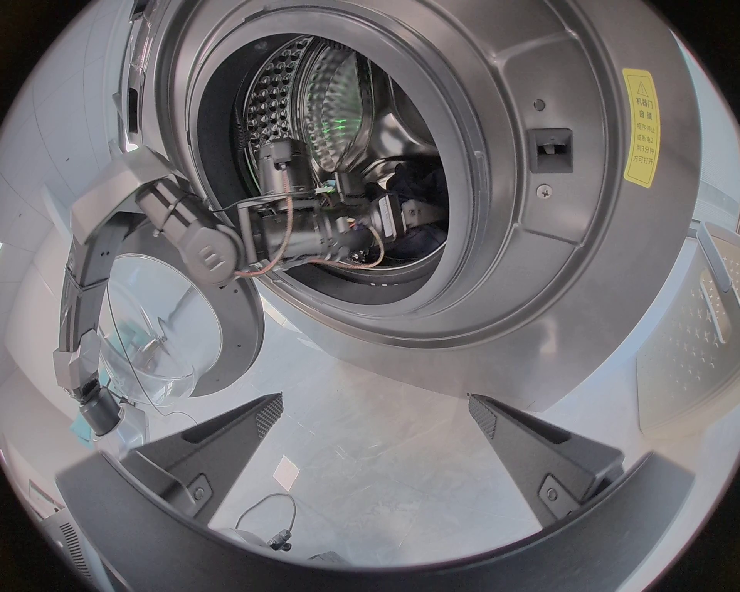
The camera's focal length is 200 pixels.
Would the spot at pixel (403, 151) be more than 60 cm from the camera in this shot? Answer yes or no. no
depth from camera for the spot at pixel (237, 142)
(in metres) 0.187 m
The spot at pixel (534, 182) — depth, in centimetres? 7.2 cm
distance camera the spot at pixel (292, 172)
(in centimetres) 16.2 cm
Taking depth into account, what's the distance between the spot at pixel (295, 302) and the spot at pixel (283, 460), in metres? 0.496 m
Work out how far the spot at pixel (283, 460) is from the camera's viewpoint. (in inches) 17.8 in
